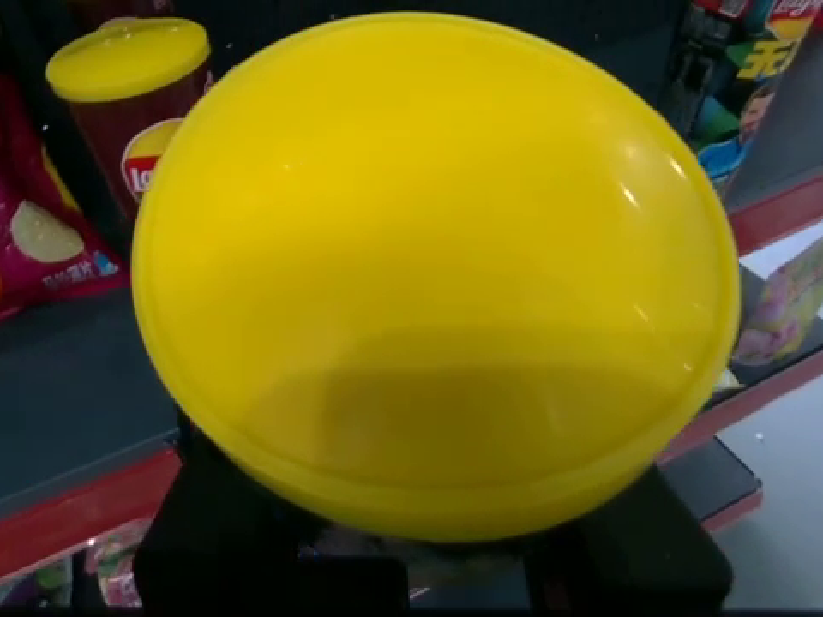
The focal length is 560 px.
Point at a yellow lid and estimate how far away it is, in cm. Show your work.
Location: (127, 59)
Edge pixels: (47, 78), (206, 38)
Size in pixels = √((206 − 47)² + (78 − 38)²) = 164 px
True size ≈ 6.7 cm
Depth = focal length × true size ÷ size in pixels = 560 × 6.7 ÷ 164 = 22.9 cm
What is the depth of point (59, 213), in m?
0.45
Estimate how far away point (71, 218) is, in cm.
45.6
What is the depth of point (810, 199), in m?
0.43
